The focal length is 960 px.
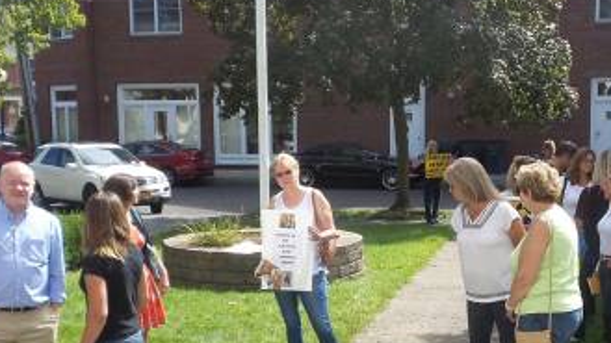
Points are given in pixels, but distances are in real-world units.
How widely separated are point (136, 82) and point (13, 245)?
29626 millimetres

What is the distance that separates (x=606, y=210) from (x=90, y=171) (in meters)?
16.6

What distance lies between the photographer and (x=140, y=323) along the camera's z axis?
5.47 metres

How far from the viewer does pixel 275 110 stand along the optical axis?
2006 centimetres

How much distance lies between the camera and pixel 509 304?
17.2 feet

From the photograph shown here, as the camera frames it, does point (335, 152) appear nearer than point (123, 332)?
No

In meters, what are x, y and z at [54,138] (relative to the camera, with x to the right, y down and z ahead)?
(-9.06, -1.16, 35.74)

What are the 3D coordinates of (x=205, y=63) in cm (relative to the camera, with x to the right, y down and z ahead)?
(-341, -366, 3373)

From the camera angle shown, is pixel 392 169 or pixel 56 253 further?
pixel 392 169

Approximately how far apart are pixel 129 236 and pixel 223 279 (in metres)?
6.18

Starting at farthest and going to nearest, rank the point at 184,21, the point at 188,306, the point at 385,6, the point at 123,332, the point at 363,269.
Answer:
the point at 184,21
the point at 385,6
the point at 363,269
the point at 188,306
the point at 123,332

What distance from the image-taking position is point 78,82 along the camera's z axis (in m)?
34.9

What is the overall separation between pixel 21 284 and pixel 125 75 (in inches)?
1173

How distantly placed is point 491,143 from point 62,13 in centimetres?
1413

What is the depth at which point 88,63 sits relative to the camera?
34.8 metres

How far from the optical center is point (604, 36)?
2949cm

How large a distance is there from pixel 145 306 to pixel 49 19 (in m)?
15.2

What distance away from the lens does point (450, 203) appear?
2338 cm

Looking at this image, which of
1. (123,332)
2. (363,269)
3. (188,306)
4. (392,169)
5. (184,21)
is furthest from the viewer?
(184,21)

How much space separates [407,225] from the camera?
17851 millimetres

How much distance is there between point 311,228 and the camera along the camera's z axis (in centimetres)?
669

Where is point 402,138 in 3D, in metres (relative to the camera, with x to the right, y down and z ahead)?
(2.04, -0.69, 20.25)

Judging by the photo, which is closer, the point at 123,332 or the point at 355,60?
the point at 123,332
